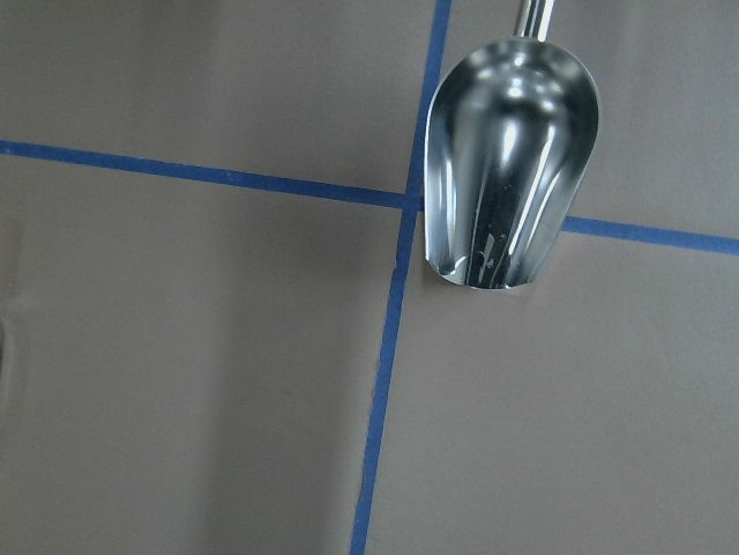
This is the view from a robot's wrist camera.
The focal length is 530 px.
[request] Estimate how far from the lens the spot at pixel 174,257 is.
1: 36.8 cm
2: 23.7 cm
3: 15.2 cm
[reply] 1
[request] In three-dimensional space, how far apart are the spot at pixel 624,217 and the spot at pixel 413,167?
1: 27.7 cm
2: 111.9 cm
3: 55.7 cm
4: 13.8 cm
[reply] 4
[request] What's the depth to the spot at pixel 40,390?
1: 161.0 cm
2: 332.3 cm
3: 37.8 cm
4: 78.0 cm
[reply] 3
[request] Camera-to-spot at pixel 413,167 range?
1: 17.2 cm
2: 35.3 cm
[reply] 2
